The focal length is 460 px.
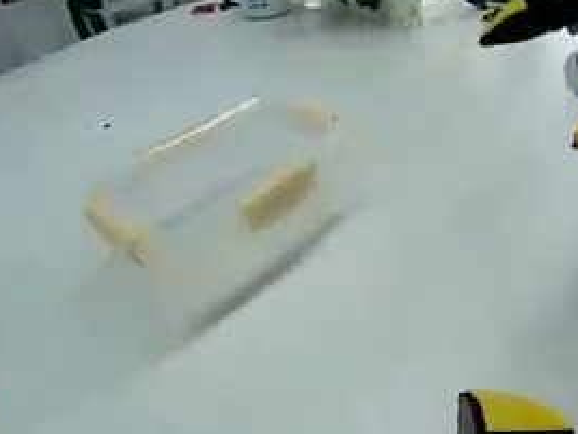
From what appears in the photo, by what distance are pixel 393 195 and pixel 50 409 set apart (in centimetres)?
29.6

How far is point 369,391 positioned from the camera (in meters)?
0.23

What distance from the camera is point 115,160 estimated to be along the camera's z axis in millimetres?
460

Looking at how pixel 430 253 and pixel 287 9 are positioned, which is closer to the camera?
pixel 430 253

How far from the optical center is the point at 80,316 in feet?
0.94

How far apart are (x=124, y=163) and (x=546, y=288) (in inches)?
16.04

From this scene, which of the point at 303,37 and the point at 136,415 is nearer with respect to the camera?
the point at 136,415

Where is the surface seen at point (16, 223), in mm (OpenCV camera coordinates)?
(-261, 10, 383)

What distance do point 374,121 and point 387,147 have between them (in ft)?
0.19

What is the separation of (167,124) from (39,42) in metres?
0.72

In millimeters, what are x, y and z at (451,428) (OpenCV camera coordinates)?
(85, 109, 206)

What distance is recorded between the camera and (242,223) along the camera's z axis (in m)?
0.26

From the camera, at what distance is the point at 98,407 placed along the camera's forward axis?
0.23 metres

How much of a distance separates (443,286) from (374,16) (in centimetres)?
72.3

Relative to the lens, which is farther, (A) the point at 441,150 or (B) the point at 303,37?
(B) the point at 303,37

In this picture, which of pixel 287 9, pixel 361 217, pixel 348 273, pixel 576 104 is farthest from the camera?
pixel 287 9

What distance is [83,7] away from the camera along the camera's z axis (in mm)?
2656

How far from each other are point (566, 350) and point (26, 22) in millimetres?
1209

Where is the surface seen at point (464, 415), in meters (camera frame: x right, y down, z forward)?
(0.047, 0.052, 0.105)

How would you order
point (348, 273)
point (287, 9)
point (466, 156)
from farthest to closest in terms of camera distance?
1. point (287, 9)
2. point (466, 156)
3. point (348, 273)

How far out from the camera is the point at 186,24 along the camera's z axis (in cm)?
97.2

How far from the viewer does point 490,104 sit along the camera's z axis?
486 mm

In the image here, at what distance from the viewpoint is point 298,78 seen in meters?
0.59
